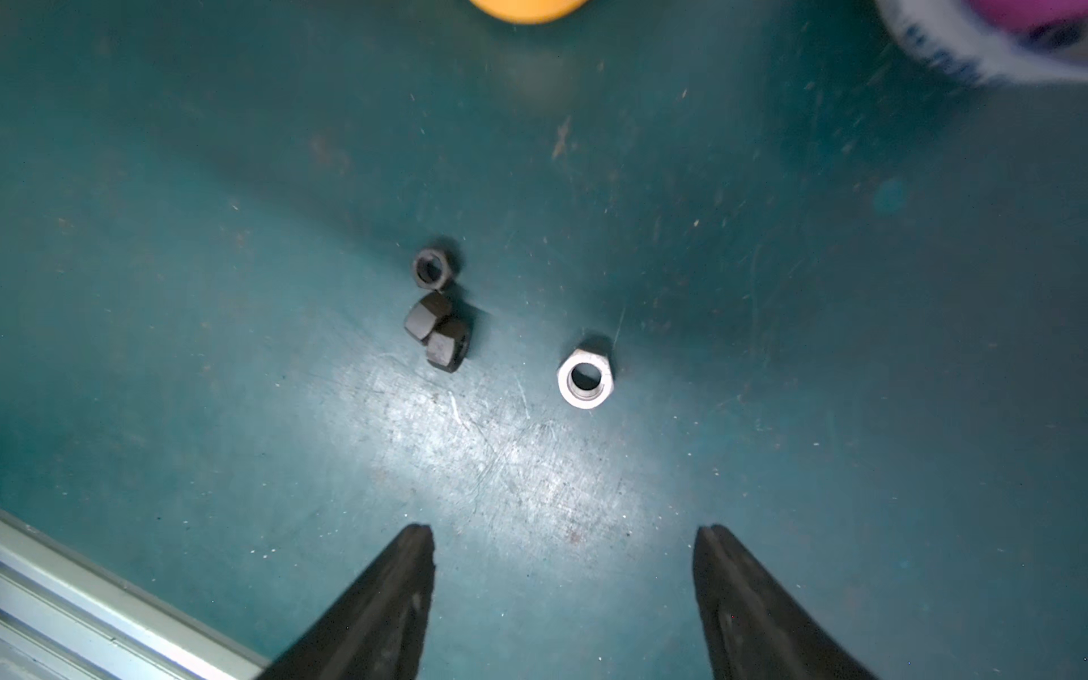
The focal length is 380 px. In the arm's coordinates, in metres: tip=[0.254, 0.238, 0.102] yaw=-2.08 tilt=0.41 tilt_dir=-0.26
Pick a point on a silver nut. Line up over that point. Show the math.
Silver nut: pixel (585, 378)
Where the gripper would land: (574, 434)
Gap right in the image ≈ 0.005 m
Gap up in the image ≈ 0.026 m
Image right, in the arm's axes = (cos(yaw), sin(yaw)) = (cos(-2.08), sin(-2.08)) = (-0.487, -0.873)
Image up, in the arm's axes = (-sin(yaw), cos(yaw)) = (0.873, -0.487)
Move = gap right * image right + gap up * image up = 0.005 * (-0.487, -0.873) + 0.026 * (0.873, -0.487) = (0.020, -0.017) m
New position = tip + move = (0.254, 0.238) + (0.020, -0.017) = (0.274, 0.221) m
Distance to move = sqrt(0.020^2 + (-0.017)^2) = 0.026 m
Lined up before moving (within 0.02 m)? 0.026 >= 0.02, so no
